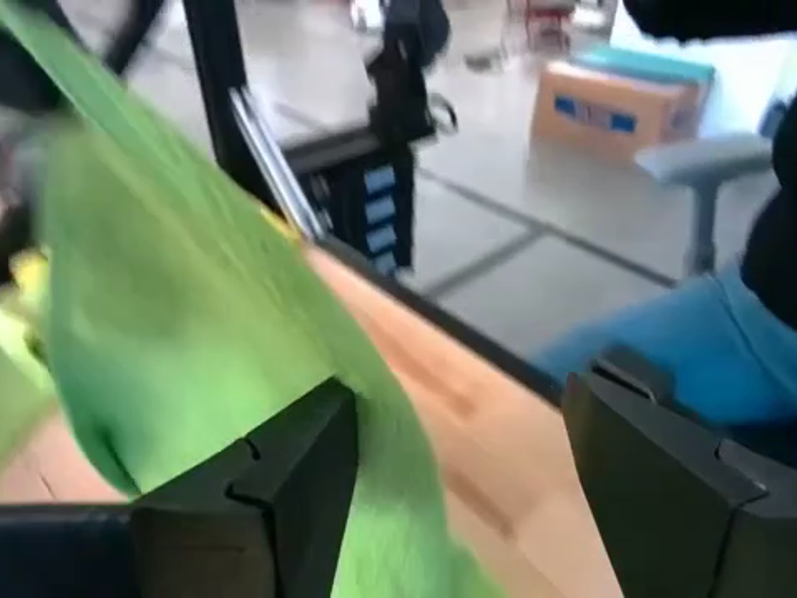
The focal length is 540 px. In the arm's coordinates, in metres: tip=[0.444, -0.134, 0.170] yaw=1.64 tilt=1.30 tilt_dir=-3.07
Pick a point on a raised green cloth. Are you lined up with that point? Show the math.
Raised green cloth: at (188, 284)
Where the gripper would land, going straight down: below the picture
Offset right in the picture ≈ -0.058 m
Offset up in the picture ≈ 0.014 m
Picture right, in the arm's axes = (cos(yaw), sin(yaw)) = (cos(1.64), sin(1.64)) = (-0.069, 0.998)
Picture up, in the arm's axes = (-sin(yaw), cos(yaw)) = (-0.998, -0.069)
Move = offset right · picture right + offset up · picture up = -0.058 · (-0.069, 0.998) + 0.014 · (-0.998, -0.069) = (-0.010, -0.059) m
New position = tip + move = (0.444, -0.134) + (-0.010, -0.059) = (0.434, -0.193) m
Length of the move = √((-0.010)² + (-0.059)²) = 0.060 m
Lined up (within 0.02 m)? 0.060 ≥ 0.02, so no
